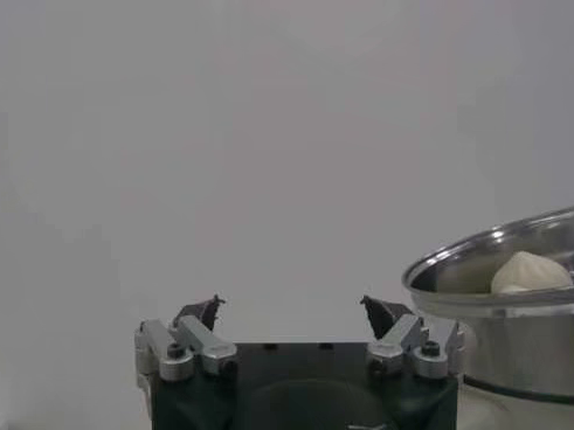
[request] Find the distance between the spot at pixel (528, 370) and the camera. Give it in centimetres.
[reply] 24.8 centimetres.
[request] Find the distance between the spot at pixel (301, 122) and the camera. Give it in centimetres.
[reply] 63.9 centimetres.
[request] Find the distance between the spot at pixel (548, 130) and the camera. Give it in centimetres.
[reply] 66.6 centimetres.
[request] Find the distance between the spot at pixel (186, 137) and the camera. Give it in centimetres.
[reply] 61.9 centimetres.
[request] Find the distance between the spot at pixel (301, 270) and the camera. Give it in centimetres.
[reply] 63.5 centimetres.
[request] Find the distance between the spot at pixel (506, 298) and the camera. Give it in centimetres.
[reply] 24.9 centimetres.
